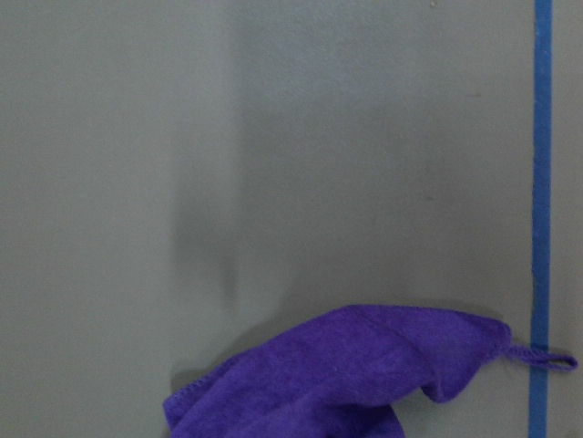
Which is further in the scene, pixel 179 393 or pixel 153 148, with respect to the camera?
pixel 153 148

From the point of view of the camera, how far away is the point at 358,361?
20.4 cm

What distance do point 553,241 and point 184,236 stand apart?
0.213 meters

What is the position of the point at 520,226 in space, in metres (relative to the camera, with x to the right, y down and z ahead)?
(0.130, 0.005, 0.240)

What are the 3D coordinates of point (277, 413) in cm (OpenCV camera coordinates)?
(-0.7, 9.5, 20.4)

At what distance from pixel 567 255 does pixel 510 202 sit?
0.143 feet

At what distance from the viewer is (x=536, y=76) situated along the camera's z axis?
240 millimetres

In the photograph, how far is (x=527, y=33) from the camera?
0.241 m

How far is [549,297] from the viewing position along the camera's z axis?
238mm

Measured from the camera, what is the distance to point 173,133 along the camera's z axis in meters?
0.252

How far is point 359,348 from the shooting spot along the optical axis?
20.9cm

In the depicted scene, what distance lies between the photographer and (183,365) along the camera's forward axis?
0.251 meters

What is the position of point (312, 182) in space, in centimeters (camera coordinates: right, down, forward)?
(1.2, -2.1, 24.7)

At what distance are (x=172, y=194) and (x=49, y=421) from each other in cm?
15.7

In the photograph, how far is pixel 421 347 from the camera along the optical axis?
0.719ft

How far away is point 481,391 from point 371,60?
201 millimetres

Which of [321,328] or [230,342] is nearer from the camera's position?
[321,328]

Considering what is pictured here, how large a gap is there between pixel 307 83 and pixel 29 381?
0.809ft

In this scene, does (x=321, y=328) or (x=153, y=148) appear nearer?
(x=321, y=328)

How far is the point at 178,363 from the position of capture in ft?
0.823

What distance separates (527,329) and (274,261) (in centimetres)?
15.0
